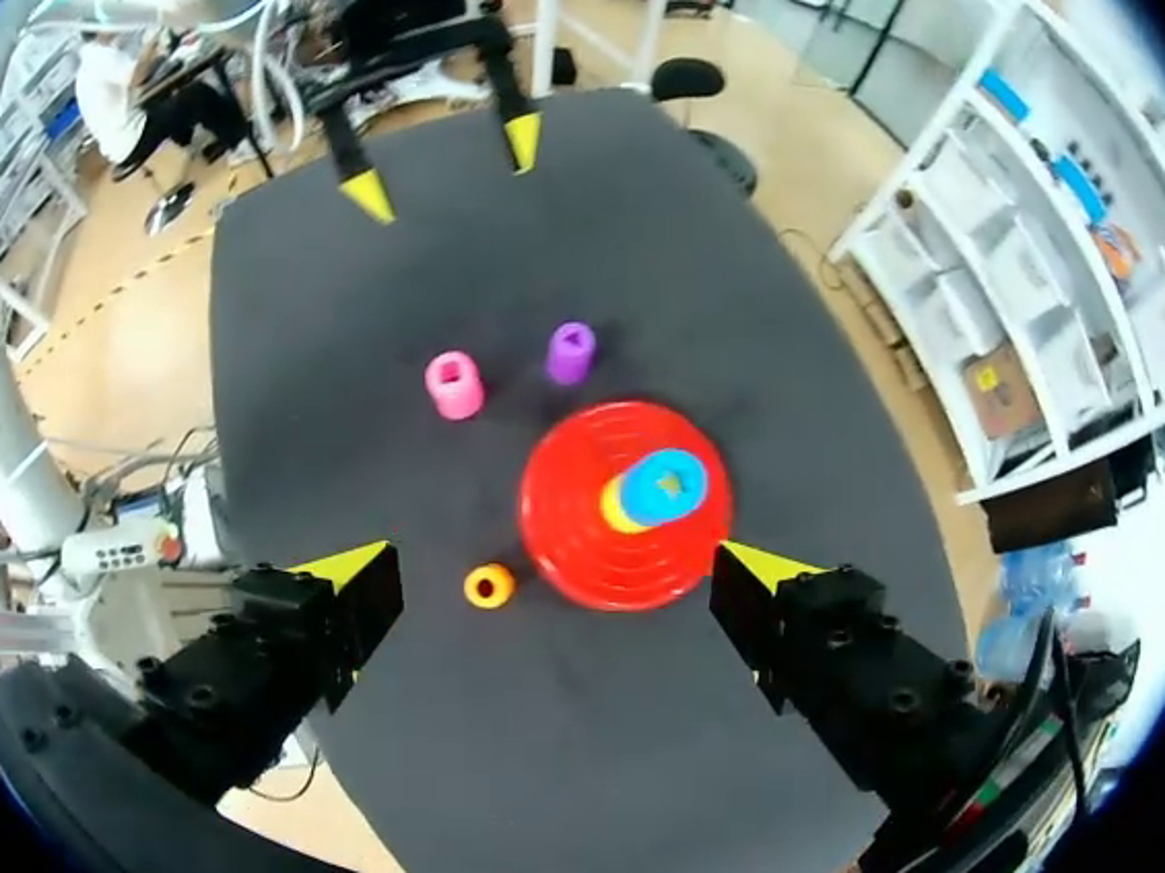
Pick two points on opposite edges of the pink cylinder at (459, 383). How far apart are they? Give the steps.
Physical span ≈ 4.1 cm
Edges: (428, 394), (479, 377)
Span in the image = √((479 − 428)² + (394 − 377)²) = 54 px
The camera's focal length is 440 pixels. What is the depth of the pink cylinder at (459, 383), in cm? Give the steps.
Depth = focal length × physical span / span in the image = 440 × 4.1 / 54 = 33.4 cm
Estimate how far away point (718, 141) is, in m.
1.120
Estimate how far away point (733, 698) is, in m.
0.293
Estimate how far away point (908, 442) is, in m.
1.201
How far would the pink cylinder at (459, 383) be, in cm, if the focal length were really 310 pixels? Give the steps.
Depth = focal length × physical span / span in the image = 310 × 4.1 / 54 = 23.5 cm
